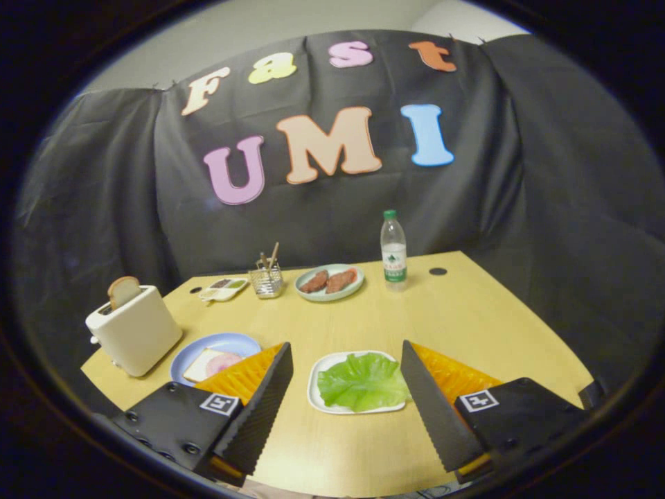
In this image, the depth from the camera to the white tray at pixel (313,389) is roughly 29.3 cm.
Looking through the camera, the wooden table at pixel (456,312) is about 42.9 cm away.
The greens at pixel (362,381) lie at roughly 29.1 cm from the camera.
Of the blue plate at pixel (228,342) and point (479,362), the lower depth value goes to point (479,362).
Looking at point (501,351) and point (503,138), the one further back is point (503,138).
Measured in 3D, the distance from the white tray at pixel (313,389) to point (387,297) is 33.1 cm.
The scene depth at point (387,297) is 55.2 cm.
